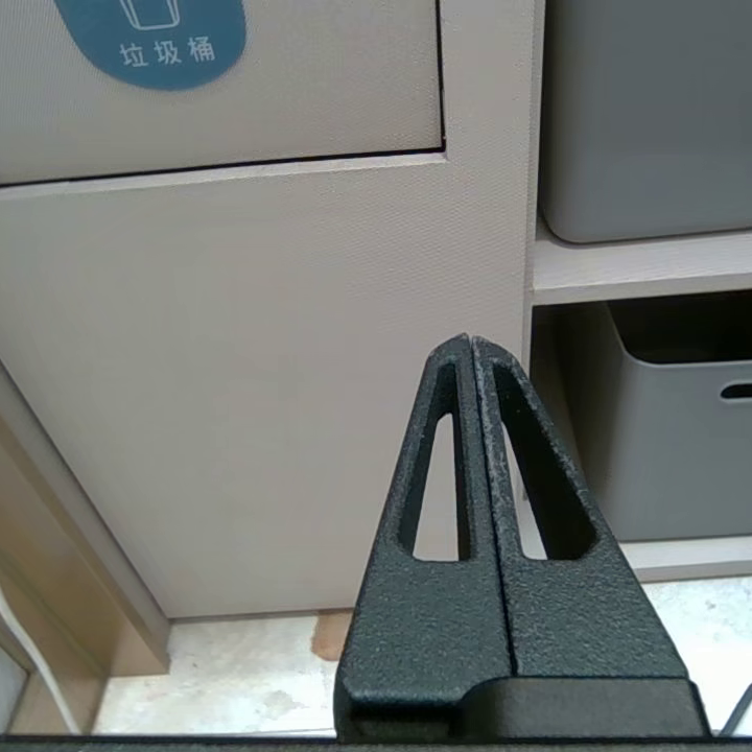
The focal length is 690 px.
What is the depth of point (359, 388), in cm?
55.5
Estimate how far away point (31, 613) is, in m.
0.661
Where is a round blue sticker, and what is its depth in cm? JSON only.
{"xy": [163, 43], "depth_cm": 38.4}
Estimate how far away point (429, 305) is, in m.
0.503
